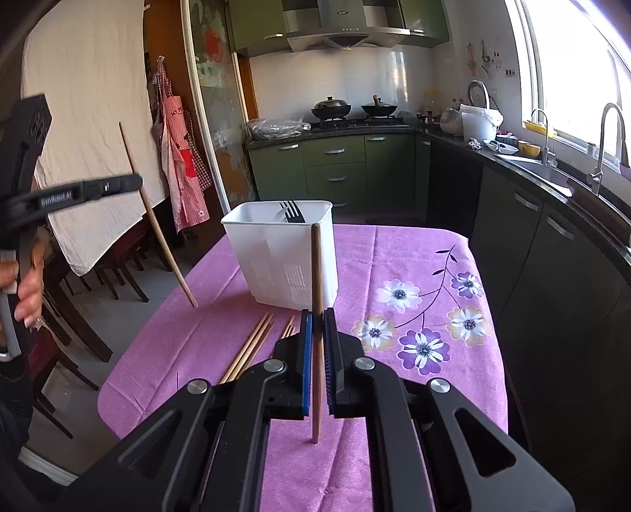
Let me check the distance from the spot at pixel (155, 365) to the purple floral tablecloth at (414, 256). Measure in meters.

Somewhere around 0.501 meters.

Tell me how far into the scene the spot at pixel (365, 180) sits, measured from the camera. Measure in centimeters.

179.0 centimeters or so.

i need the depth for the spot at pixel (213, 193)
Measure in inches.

About 50.0 inches from the camera.

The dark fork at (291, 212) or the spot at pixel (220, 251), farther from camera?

The more distant is the spot at pixel (220, 251).

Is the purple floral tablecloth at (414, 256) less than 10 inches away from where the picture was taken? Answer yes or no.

no

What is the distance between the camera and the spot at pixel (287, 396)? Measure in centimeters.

Its depth is about 7.2 centimeters.

